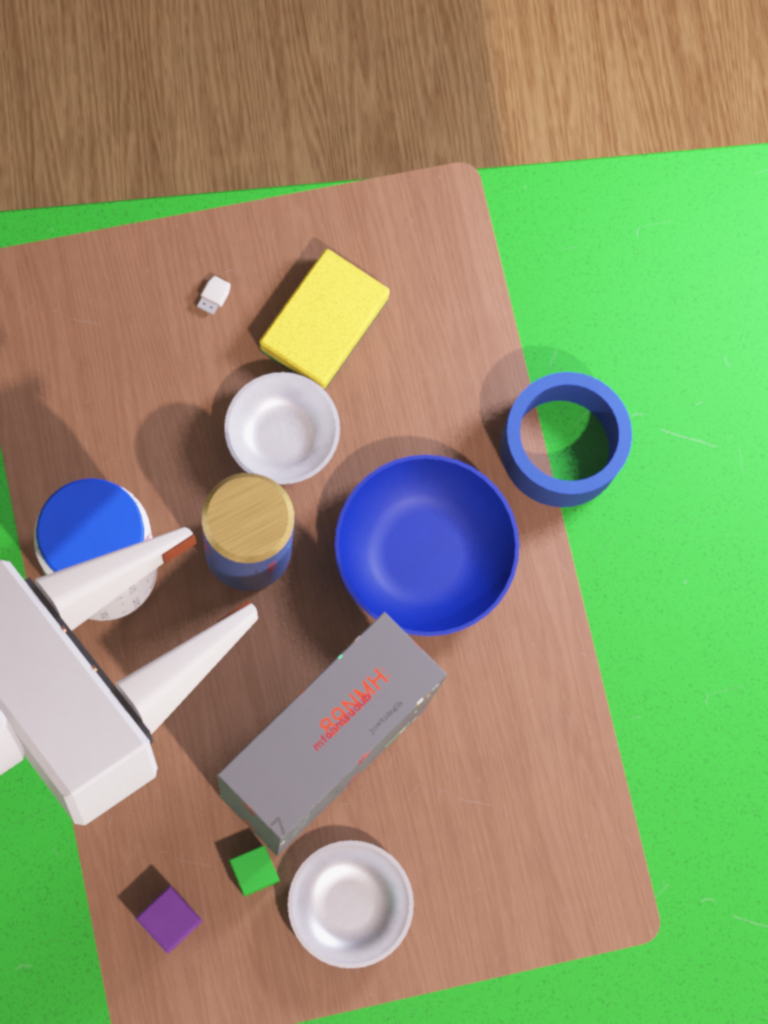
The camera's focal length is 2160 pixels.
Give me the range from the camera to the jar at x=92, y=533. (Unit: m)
1.51
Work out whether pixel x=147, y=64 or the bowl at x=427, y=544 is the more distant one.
pixel x=147, y=64
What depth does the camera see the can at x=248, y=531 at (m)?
1.54
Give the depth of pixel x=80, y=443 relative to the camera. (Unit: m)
1.67
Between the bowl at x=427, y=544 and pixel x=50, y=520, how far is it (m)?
0.31
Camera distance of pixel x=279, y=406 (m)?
1.68
